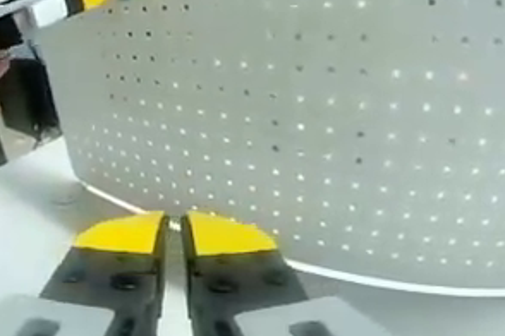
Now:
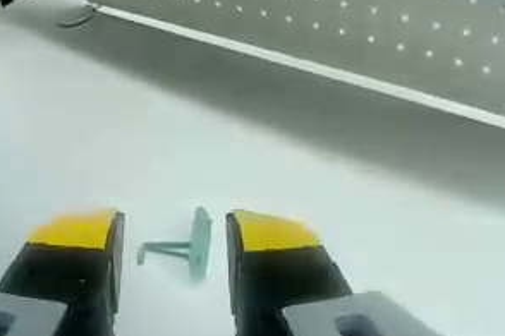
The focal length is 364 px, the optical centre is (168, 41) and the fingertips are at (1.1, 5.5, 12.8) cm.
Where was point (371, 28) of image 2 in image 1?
[323, 216]
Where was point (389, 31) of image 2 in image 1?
[338, 219]
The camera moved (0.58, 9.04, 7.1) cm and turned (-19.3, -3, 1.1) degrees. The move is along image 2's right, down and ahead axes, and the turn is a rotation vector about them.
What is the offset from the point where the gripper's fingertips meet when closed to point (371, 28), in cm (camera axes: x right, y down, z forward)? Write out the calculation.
Same point in image 1: (323, 216)
Lens distortion: too large to triangulate
Estimated depth ≈ 25.7 cm
Right of the camera ≈ 16.2 cm
Down from the camera ≈ -1.1 cm
From the fingertips = (right, down, depth) − fingertips = (16.2, -1.1, 25.7) − (1.1, 5.5, 12.8) = (15.1, -6.6, 12.9) cm
Between the fingers? no
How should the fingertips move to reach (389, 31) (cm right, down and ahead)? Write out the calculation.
Same point in image 1: (338, 219)
Lens distortion: too large to triangulate
Estimated depth ≈ 24.7 cm
Right of the camera ≈ 17.3 cm
Down from the camera ≈ -0.8 cm
From the fingertips = (right, down, depth) − fingertips = (17.3, -0.8, 24.7) − (1.1, 5.5, 12.8) = (16.2, -6.3, 11.9) cm
Between the fingers? no
